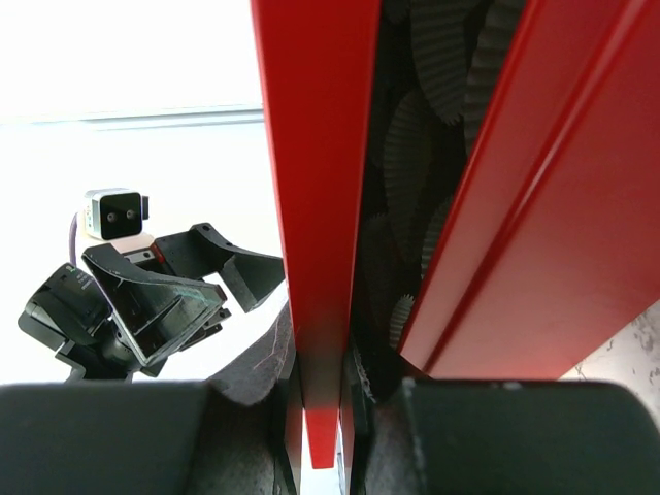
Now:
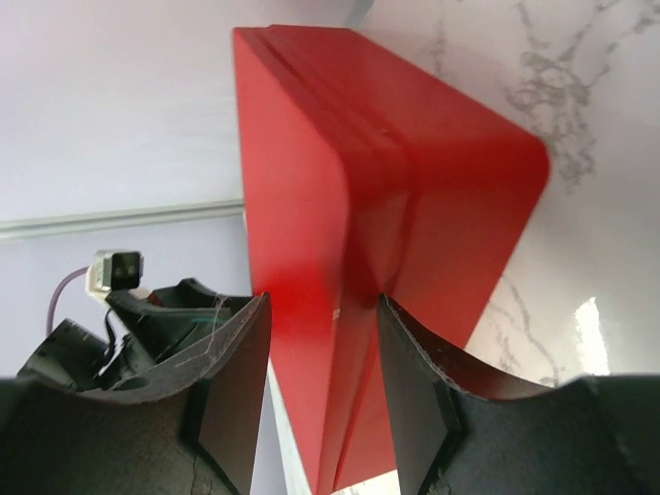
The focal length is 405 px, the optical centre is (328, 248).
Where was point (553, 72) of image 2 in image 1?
out of view
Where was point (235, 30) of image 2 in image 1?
out of view
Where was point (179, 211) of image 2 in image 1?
[245, 112]
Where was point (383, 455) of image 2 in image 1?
hidden
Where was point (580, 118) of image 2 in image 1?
out of view
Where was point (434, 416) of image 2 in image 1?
on the gripper
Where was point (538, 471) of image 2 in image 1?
on the gripper
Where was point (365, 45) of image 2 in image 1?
out of view
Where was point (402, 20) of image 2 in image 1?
out of view
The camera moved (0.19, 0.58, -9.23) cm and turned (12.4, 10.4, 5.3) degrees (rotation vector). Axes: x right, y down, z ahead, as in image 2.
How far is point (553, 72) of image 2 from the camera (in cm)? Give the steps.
In image 1: out of view, so can't triangulate
Estimated depth ≈ 13.3 cm
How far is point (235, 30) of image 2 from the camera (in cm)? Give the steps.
In image 1: out of view, so can't triangulate
Estimated depth ≈ 22.6 cm
